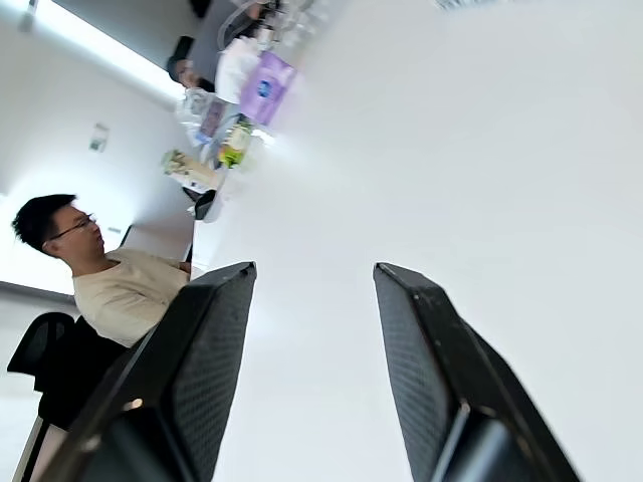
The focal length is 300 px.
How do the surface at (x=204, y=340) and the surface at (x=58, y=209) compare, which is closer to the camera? The closer one is the surface at (x=204, y=340).
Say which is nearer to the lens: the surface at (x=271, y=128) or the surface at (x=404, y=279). Closer: the surface at (x=404, y=279)
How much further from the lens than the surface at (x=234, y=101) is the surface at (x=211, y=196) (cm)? 27.0 centimeters more distance.
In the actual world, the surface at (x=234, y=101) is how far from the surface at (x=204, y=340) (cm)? Roughly 66.0 centimeters in a straight line.
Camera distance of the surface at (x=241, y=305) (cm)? Around 8.7 centimeters.
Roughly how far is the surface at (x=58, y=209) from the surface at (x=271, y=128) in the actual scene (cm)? Just about 77.8 centimeters.
